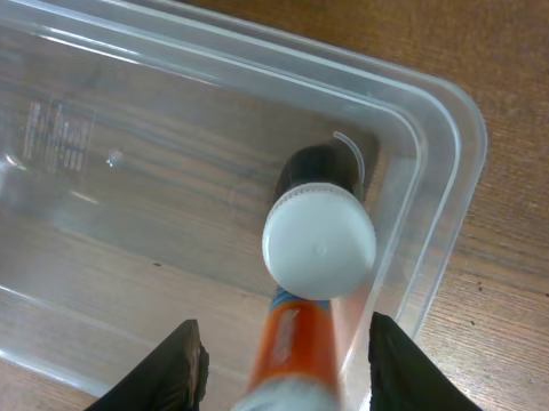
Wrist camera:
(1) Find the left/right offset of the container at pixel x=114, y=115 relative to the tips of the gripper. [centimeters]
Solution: Taken left-right from the claw, the container at pixel x=114, y=115 is located 9.3 centimeters to the left.
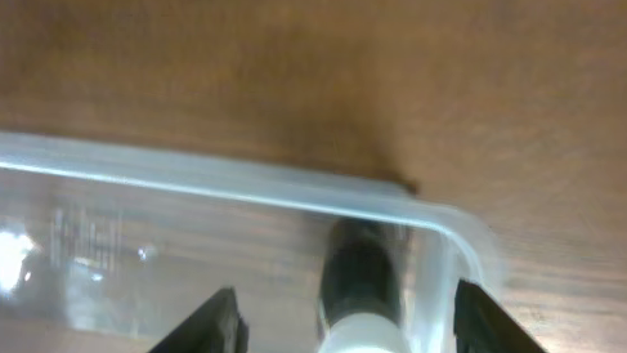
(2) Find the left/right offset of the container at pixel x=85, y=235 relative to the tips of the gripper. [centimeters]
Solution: Taken left-right from the claw, the container at pixel x=85, y=235 is located 14.5 centimeters to the left.
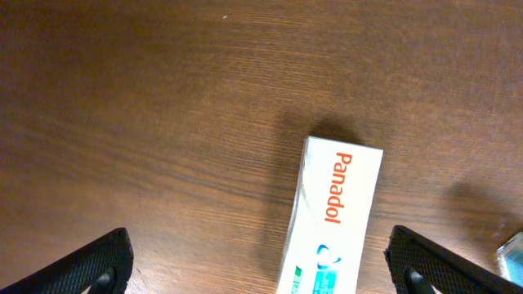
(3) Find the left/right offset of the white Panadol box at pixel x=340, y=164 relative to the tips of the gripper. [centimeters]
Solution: Taken left-right from the claw, the white Panadol box at pixel x=340, y=164 is located 5.1 centimeters to the right.
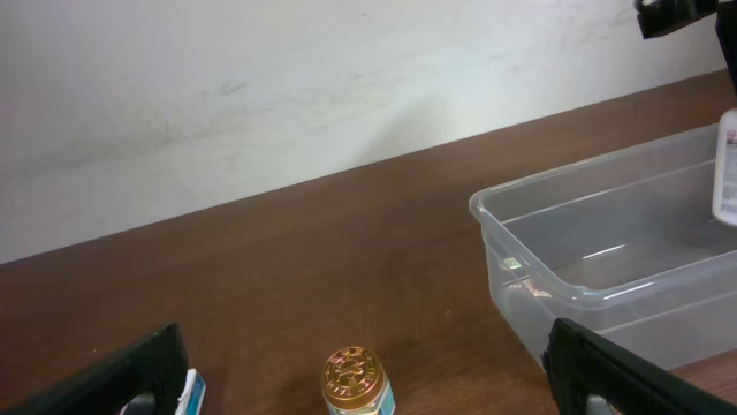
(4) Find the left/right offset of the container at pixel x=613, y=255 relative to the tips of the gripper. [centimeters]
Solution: Taken left-right from the claw, the container at pixel x=613, y=255 is located 22.5 centimeters to the right.
